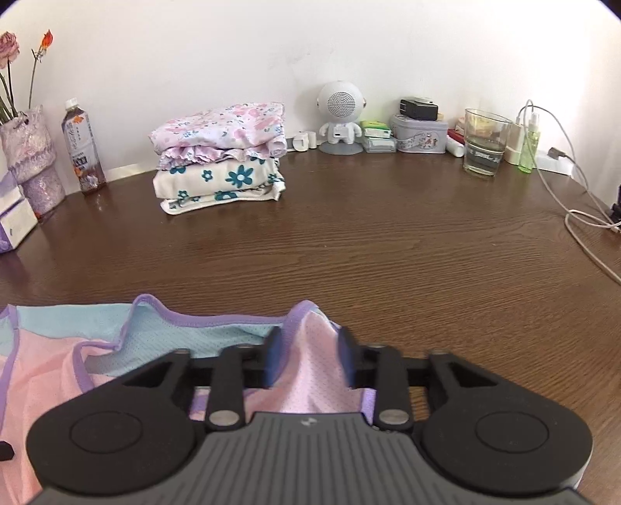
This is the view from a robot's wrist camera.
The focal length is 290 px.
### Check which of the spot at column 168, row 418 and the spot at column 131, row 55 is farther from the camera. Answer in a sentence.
As for the spot at column 168, row 418 and the spot at column 131, row 55, the farther away is the spot at column 131, row 55.

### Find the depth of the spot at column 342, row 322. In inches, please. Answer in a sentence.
From the lens, the spot at column 342, row 322 is about 8.3 inches away.

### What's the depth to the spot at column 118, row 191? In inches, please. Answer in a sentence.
The camera depth at the spot at column 118, row 191 is 17.9 inches.

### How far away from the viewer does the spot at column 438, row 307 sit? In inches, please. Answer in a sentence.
In camera coordinates, the spot at column 438, row 307 has a depth of 8.5 inches.

